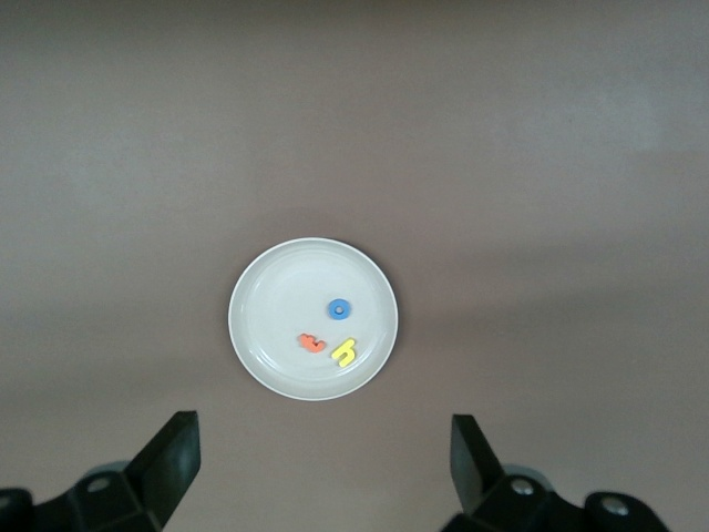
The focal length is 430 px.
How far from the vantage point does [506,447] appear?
562 mm

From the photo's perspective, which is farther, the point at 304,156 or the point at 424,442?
the point at 424,442

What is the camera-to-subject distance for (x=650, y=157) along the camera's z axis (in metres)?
0.51

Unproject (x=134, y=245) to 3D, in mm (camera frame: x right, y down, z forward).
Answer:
(-265, -27, 508)

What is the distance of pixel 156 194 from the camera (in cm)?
49.9

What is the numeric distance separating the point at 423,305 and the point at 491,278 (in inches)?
3.50

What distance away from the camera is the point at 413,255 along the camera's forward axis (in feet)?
1.70

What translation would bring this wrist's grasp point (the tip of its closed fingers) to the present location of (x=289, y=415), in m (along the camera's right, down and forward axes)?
(-0.076, 0.129, 0.385)

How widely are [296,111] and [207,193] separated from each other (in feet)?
0.46

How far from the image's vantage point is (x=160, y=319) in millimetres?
524

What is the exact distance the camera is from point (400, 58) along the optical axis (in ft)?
1.58

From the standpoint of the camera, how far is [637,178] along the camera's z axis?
51.0 centimetres

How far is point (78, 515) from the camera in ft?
0.31

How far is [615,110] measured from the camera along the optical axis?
49.7cm

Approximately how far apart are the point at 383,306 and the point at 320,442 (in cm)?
20.2

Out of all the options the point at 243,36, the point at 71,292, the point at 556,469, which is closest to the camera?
the point at 243,36

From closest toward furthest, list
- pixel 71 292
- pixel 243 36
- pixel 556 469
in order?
pixel 243 36 → pixel 71 292 → pixel 556 469

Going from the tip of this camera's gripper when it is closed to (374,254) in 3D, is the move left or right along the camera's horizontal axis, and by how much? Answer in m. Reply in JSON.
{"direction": "right", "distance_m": 0.032}

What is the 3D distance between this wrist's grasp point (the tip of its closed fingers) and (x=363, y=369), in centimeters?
37.0

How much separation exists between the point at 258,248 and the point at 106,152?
8.05 inches

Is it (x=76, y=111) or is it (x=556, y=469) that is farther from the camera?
(x=556, y=469)

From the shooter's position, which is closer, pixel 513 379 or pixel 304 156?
pixel 304 156

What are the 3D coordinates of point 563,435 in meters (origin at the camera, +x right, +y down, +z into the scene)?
(0.272, 0.221, 0.561)

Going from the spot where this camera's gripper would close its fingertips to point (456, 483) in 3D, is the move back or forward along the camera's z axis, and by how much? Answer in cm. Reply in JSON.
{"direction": "back", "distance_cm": 2.6}

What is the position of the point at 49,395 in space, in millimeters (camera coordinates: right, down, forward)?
(-389, 161, 537)

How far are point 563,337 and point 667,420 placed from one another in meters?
0.19

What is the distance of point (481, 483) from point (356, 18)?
1.618ft
